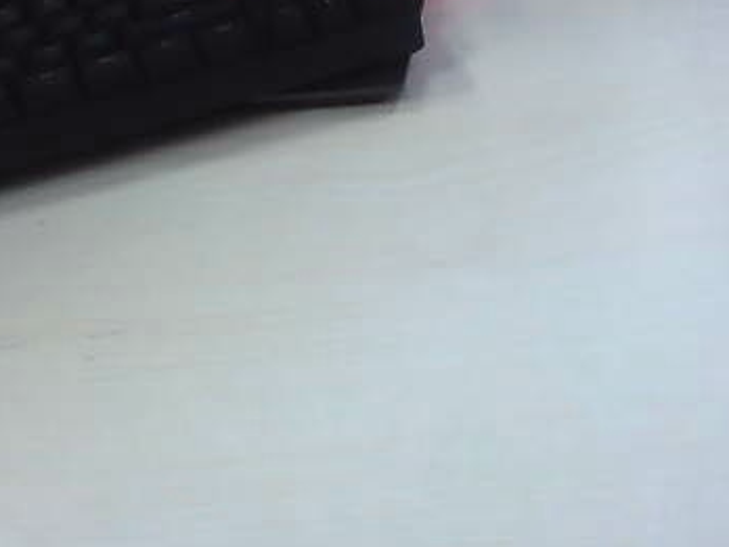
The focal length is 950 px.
### the depth at the point at (432,166) (inches)? No need to be exact. Digits only.
14

### how far away is the point at (273,252) from the point at (74,40)
(Unit: inches) No need to be exact. Digits only.
5

### Who's farther from the camera here, the point at (74,40) or the point at (147,409)?
point at (74,40)

